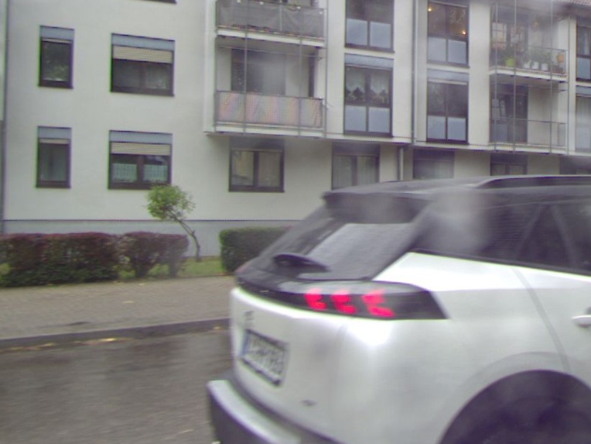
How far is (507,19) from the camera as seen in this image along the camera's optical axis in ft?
101

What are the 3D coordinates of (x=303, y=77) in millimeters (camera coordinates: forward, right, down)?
(24961, 330, -4494)

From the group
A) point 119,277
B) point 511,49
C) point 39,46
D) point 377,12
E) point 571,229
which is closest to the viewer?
point 571,229

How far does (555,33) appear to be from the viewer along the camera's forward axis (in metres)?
28.1

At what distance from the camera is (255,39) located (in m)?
23.9

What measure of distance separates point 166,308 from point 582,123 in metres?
22.8

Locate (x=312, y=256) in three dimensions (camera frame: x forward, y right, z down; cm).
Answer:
(251, 7, 11)

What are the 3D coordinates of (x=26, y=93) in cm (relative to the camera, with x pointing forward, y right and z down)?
(2256, -718, -343)

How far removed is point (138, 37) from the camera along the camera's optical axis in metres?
23.4

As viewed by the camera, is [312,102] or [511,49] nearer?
[312,102]

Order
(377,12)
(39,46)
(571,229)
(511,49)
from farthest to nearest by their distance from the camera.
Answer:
(511,49) > (377,12) > (39,46) > (571,229)

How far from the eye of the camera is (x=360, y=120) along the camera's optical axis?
2464 centimetres

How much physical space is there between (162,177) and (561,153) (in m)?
15.7

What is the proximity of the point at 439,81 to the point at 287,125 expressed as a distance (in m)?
6.75

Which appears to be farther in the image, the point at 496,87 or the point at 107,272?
the point at 496,87

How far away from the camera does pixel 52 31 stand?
22.7 meters

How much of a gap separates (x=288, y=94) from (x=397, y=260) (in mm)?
21057

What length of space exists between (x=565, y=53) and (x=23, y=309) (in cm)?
2344

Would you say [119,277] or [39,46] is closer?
[119,277]

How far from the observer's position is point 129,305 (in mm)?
10918

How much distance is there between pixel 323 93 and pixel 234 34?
3.14m

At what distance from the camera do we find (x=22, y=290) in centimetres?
1262

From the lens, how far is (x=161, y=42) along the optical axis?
930 inches
